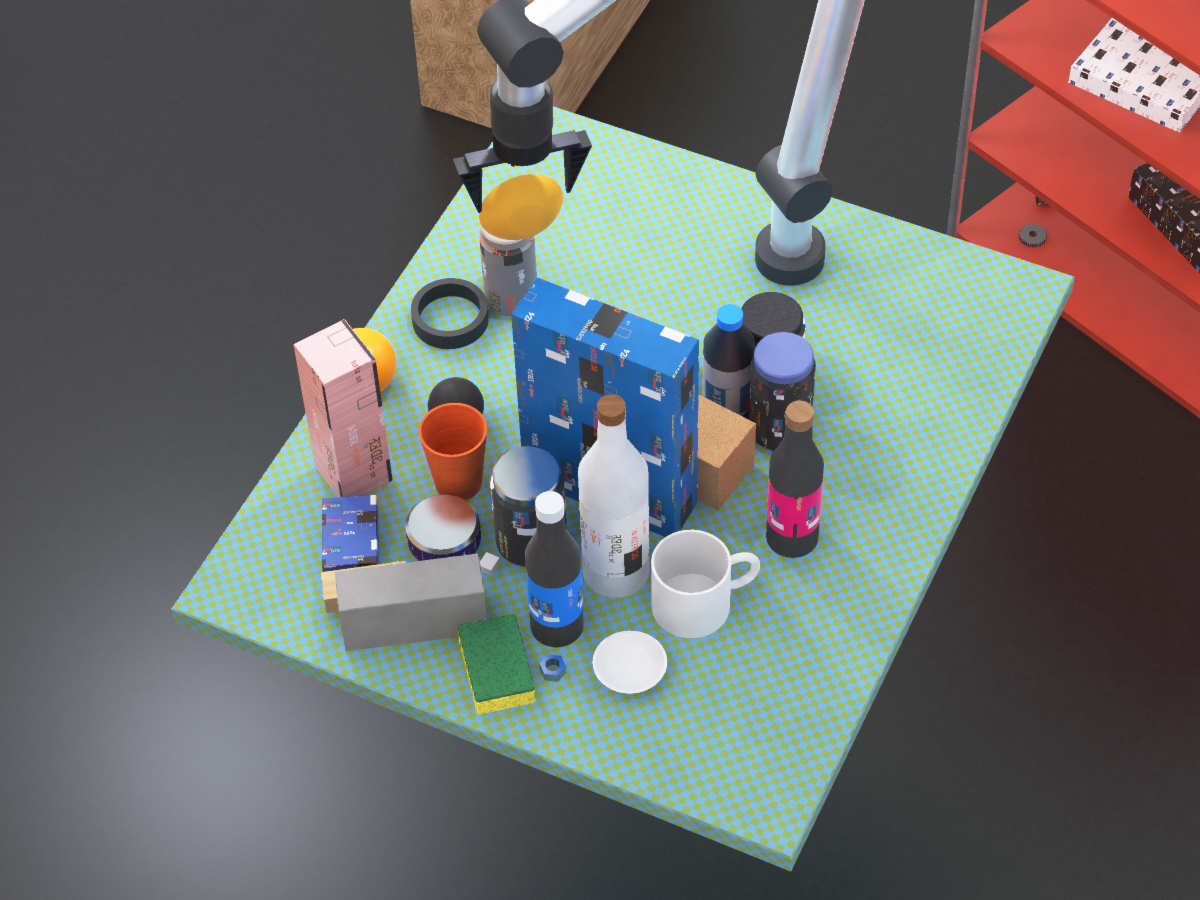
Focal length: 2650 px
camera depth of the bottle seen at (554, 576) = 2.84 metres
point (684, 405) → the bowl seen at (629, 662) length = 0.30 metres
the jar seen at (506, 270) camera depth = 3.18 metres
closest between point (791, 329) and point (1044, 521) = point (791, 329)
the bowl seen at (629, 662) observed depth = 2.93 metres
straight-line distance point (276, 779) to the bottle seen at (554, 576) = 1.11 metres
